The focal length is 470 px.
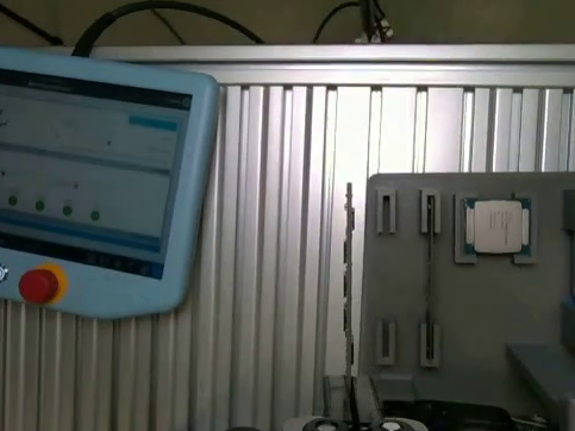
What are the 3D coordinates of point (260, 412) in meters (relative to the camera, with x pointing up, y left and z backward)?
(-0.182, 0.025, -0.433)

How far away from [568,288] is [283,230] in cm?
24.8

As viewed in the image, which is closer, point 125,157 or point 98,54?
point 125,157

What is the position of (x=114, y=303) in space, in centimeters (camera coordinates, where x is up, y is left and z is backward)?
(-7.7, 15.1, -41.8)

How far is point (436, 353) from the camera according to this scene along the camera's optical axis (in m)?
0.382

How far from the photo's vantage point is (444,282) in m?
0.397

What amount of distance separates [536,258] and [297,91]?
0.822ft

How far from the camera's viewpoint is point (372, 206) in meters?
0.408

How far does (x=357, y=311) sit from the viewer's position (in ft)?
1.364

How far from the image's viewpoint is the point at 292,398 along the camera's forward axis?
427 millimetres

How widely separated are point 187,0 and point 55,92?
1008 millimetres

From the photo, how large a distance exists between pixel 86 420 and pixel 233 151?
30.0 cm

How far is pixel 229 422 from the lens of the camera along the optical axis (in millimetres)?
439

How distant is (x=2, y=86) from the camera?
1.450 feet

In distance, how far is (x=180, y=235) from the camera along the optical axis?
16.01 inches

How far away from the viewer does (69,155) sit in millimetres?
431

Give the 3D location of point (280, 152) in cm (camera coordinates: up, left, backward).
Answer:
(5.7, 0.6, -42.8)

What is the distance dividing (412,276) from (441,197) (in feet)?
0.239

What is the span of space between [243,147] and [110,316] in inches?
7.54

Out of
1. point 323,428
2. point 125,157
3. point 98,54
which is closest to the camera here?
point 323,428

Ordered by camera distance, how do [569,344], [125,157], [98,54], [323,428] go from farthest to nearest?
[98,54], [125,157], [569,344], [323,428]

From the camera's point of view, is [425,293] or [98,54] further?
[98,54]

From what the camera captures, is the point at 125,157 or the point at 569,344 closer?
the point at 569,344
